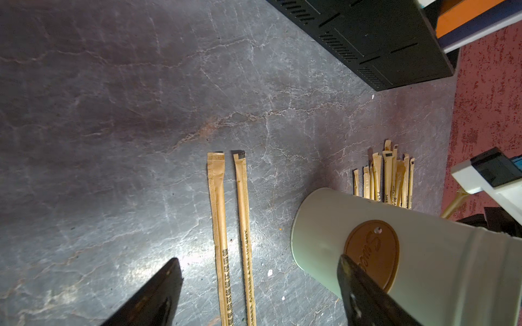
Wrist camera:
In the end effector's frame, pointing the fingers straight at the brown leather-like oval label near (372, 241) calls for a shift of 9.4 centimetres right and 3.5 centimetres down.
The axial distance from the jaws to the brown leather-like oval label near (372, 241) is 4.4 centimetres.
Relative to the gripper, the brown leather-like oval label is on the right.
